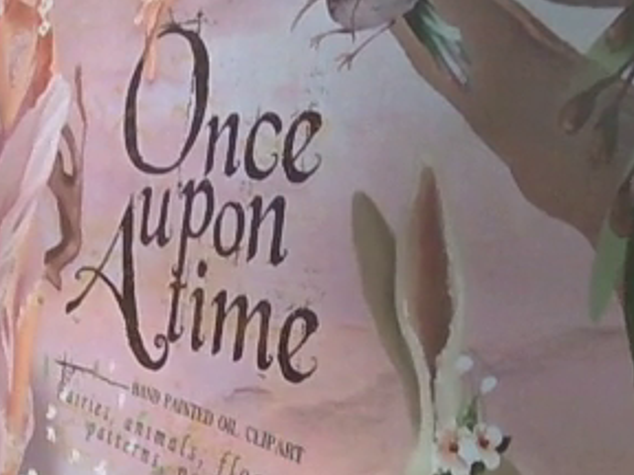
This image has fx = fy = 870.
1. Estimate depth: the point at (463,185).
3.9 inches
2. Guess how far the point at (166,130) is from the lens.
5.7 inches
3. What distance separates the point at (223,139) from the camera?
5.2 inches
4. how far apart the point at (287,1) and the point at (346,423)
2.4 inches
5. ok so the point at (498,31) and the point at (287,1), which one is further away from the camera in this shot
The point at (287,1)
